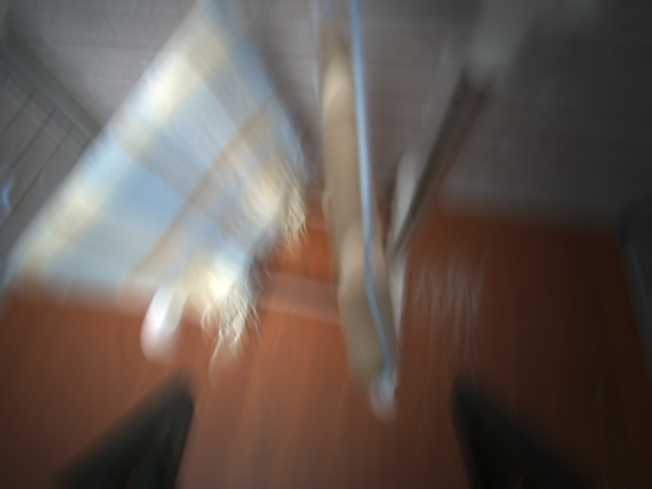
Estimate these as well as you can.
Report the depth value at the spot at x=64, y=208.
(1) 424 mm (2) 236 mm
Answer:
2
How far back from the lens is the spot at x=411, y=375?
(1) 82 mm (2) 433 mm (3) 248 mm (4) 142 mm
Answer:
2
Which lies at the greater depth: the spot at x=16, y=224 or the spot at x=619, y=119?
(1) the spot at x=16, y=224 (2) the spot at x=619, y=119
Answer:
1
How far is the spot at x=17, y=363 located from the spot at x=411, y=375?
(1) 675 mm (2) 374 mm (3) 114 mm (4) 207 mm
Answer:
1
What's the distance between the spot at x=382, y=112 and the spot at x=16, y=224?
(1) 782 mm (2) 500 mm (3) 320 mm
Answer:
1
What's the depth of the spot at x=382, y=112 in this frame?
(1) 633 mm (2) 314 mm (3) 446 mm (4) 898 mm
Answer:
3
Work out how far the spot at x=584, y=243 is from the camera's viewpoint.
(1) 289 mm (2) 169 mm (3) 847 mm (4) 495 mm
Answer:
4
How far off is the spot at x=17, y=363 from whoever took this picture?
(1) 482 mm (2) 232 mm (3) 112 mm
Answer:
1
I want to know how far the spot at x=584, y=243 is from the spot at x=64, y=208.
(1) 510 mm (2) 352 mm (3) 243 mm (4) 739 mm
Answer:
4
